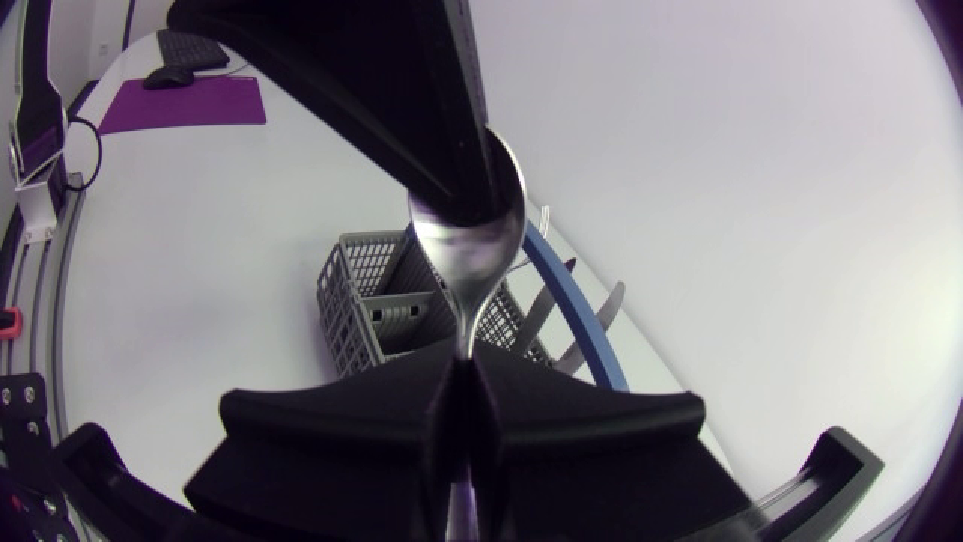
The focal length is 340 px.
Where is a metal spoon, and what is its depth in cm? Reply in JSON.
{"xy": [470, 253], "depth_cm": 8.5}
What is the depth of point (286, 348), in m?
0.291
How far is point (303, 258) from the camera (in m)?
0.376
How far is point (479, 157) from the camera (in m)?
0.071
